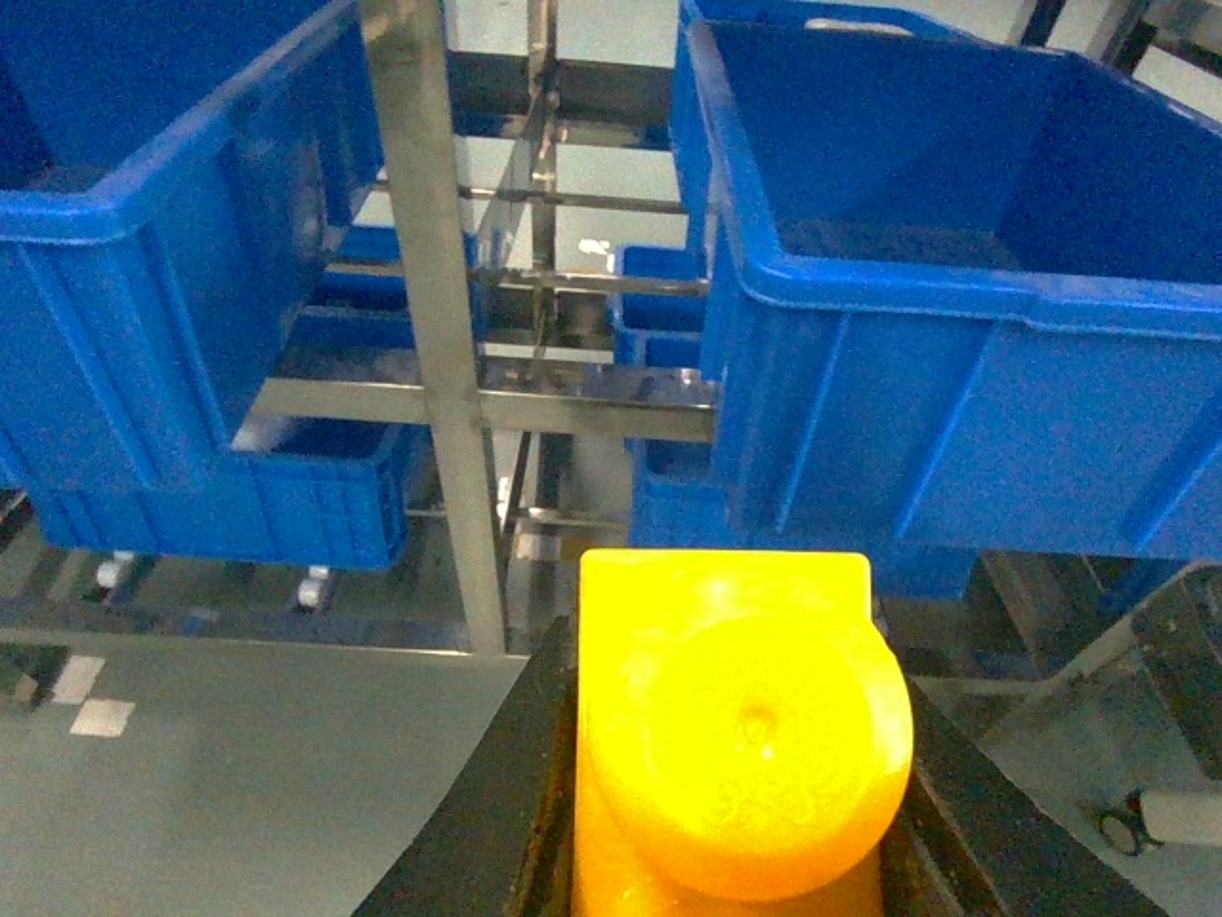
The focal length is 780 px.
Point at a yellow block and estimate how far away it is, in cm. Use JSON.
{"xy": [736, 757], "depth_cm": 6.5}
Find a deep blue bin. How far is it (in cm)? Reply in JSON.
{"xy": [953, 325], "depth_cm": 33.9}
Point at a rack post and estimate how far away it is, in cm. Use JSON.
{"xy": [442, 325], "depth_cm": 49.5}
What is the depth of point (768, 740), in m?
0.066
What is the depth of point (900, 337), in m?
0.343
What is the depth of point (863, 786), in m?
0.065
